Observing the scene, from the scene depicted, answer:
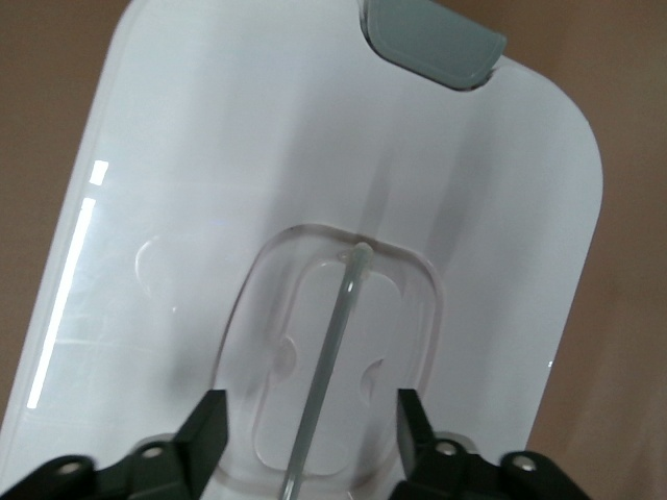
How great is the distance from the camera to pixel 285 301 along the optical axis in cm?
19.1

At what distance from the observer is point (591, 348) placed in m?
0.402

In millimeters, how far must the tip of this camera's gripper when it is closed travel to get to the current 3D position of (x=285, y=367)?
34

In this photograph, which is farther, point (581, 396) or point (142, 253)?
point (581, 396)

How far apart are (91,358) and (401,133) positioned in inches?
6.87

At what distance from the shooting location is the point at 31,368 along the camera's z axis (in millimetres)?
164

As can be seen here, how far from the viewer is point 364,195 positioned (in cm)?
19.7

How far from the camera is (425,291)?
0.211m

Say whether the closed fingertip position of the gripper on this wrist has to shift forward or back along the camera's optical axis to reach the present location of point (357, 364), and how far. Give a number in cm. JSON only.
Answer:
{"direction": "forward", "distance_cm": 3.9}

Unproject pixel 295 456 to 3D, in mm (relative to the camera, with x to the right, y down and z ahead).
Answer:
(-21, 101, 200)

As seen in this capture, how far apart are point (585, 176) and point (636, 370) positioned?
309mm

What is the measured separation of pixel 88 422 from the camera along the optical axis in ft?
0.567

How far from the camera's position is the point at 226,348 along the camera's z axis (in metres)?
0.189

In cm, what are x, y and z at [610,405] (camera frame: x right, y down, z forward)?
(28.6, 15.8, 41.8)

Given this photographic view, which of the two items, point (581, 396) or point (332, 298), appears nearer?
point (332, 298)

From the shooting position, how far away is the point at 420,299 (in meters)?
0.211

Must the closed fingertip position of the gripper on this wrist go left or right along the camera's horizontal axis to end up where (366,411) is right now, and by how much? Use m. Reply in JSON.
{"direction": "right", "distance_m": 0.026}

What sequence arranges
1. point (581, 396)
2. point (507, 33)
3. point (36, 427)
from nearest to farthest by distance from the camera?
1. point (36, 427)
2. point (507, 33)
3. point (581, 396)

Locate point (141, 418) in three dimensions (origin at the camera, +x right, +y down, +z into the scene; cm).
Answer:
(-8.7, 7.3, 17.9)

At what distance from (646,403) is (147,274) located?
1.674 feet

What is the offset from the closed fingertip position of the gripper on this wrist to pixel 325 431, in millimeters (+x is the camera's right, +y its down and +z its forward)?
(5, 27, 39)

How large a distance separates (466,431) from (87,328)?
0.197 meters

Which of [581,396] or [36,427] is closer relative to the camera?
[36,427]

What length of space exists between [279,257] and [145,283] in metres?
0.060

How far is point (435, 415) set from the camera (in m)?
0.216

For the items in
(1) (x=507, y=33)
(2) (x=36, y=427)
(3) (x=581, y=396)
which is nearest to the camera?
(2) (x=36, y=427)

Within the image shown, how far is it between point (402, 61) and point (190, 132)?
107mm
